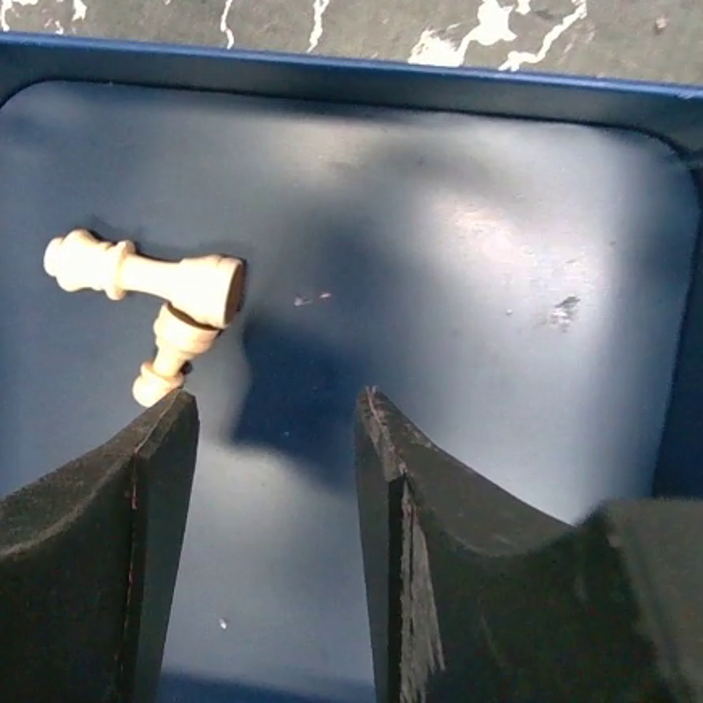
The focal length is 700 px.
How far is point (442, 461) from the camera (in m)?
0.10
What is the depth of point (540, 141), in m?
0.17
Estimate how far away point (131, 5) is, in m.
0.18
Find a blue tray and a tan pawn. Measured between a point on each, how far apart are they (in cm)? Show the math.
Blue tray: pixel (540, 247), depth ≈ 17.4 cm
Tan pawn: pixel (199, 282), depth ≈ 17.0 cm
Gap in the image plane ≈ 8.5 cm
Depth gap = 17.4 − 17.0 = 0.4 cm
Distance = √(gap in the image plane² + depth gap²) = √(8.5² + 0.4²) = 8.5 cm
